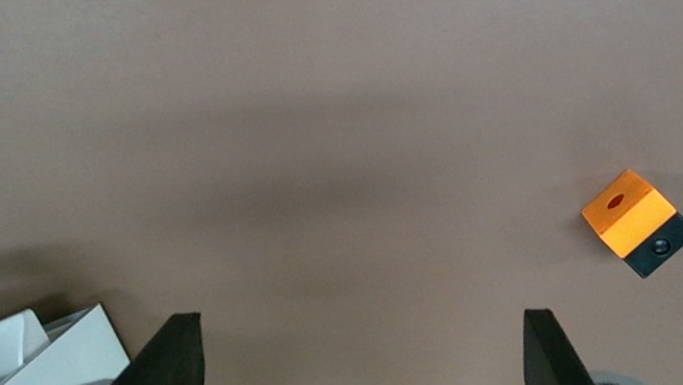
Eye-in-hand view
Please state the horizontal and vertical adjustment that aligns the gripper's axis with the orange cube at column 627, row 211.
0.24 meters right, 0.07 meters down
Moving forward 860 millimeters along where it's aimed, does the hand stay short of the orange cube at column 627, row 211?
no
